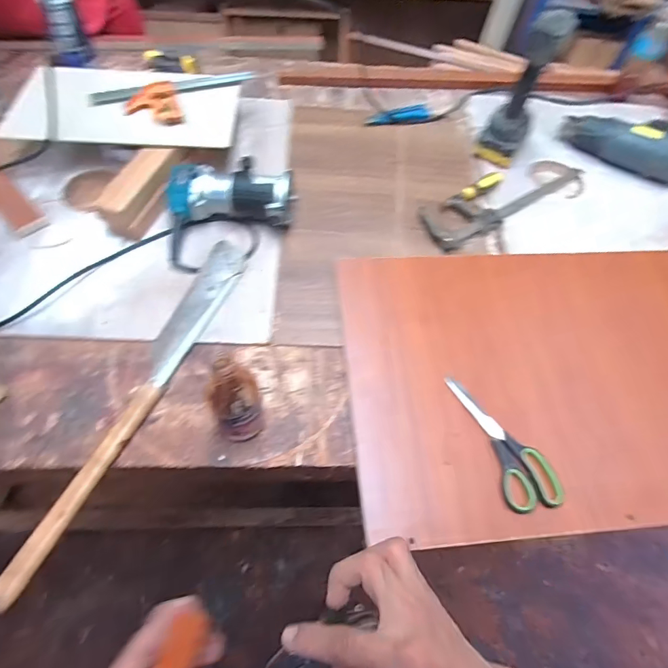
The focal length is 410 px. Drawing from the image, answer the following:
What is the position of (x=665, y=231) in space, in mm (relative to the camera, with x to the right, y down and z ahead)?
(636, -197, 787)

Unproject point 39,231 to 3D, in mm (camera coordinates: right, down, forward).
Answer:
(-495, -171, 689)

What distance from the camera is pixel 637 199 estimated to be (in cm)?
82.1

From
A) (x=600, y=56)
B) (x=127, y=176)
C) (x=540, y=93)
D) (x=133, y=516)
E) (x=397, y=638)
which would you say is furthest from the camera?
(x=600, y=56)

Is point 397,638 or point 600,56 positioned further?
point 600,56

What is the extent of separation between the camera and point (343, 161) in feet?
2.703

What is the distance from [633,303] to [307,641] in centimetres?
67.3

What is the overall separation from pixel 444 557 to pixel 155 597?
2.674 ft

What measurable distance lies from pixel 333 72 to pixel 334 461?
0.885 m

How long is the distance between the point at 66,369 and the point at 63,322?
8.3 centimetres

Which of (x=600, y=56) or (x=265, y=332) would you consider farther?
(x=600, y=56)

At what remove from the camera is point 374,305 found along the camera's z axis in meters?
0.610

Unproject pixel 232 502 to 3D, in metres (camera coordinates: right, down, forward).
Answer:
(-0.306, 0.509, 1.240)

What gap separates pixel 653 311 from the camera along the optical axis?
25.70 inches

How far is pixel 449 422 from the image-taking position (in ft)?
1.763

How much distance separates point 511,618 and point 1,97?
1752 millimetres

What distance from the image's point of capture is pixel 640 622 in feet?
3.877

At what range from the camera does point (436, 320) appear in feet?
2.023

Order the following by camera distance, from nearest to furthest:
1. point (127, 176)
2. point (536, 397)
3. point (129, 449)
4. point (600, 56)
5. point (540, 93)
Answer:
point (129, 449)
point (536, 397)
point (127, 176)
point (540, 93)
point (600, 56)

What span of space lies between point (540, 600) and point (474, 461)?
96.5 cm

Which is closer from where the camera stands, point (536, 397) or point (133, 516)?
point (536, 397)

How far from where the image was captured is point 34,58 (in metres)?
1.039

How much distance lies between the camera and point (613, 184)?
0.846 m
